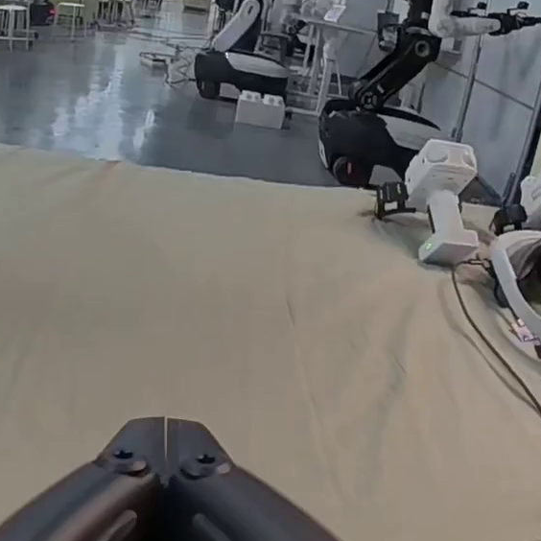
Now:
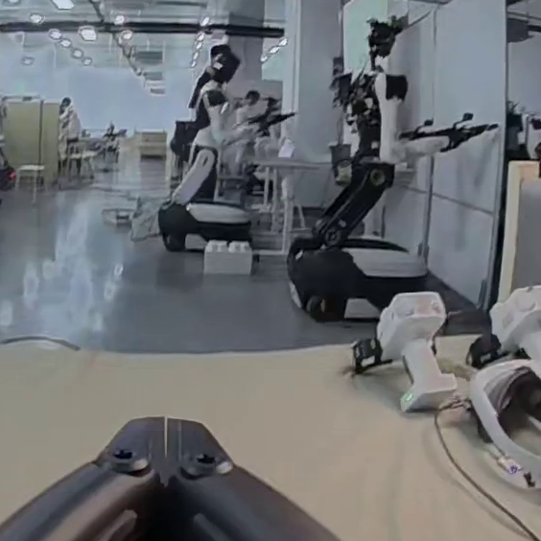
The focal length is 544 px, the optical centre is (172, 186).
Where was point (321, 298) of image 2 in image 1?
[349, 161]
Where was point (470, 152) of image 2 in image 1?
[519, 43]
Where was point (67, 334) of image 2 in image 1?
[91, 164]
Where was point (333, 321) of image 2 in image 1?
[357, 186]
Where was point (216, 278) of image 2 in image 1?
[246, 127]
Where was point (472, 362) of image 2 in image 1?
[495, 229]
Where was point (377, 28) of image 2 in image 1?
out of view
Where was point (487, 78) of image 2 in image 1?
out of view
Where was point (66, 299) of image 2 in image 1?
[96, 132]
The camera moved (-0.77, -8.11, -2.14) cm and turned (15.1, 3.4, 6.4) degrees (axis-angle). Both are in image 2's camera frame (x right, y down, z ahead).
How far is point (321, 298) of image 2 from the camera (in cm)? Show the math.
In image 1: (349, 161)
Lens distortion: too large to triangulate
Depth ≈ 256.9 cm
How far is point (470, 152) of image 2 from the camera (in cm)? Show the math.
In image 1: (519, 43)
Lens distortion: too large to triangulate
Depth ≈ 271.6 cm
